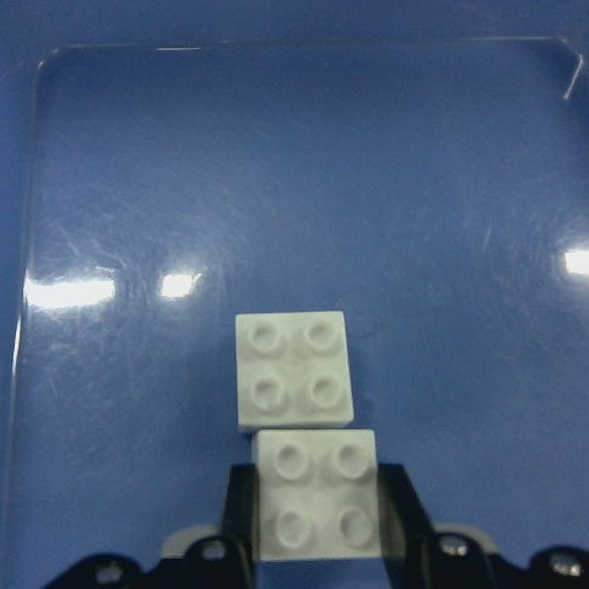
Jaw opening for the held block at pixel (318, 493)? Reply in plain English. To fit around the held block at pixel (318, 493), the fingers should spread 0.030 m.
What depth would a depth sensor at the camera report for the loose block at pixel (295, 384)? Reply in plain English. In camera coordinates, the loose block at pixel (295, 384) has a depth of 0.158 m.
